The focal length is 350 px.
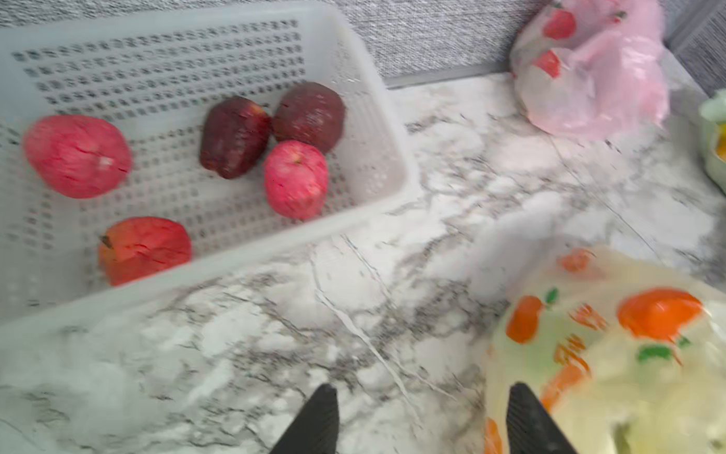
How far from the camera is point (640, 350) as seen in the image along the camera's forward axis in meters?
0.21

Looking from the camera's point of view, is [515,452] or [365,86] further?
[365,86]

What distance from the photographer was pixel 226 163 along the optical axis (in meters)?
0.37

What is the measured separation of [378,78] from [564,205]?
0.923 feet

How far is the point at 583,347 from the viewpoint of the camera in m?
0.23

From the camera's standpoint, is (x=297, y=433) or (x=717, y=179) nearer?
(x=297, y=433)

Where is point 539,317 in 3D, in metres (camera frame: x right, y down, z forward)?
(0.151, 0.071, 0.282)

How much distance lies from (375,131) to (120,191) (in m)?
0.27

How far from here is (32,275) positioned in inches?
13.16

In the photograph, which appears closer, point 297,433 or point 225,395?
point 297,433

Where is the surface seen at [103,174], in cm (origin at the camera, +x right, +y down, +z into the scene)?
(-23.6, -4.8, 36.4)

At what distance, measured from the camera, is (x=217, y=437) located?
31.8 centimetres

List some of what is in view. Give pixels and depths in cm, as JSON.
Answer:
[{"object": "basket", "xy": [165, 21], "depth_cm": 36.1}]

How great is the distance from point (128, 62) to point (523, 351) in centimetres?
45.1

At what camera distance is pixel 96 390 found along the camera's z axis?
0.33 m

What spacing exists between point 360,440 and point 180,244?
0.22 metres

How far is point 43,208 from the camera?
1.201 feet

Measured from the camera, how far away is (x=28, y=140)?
1.120ft
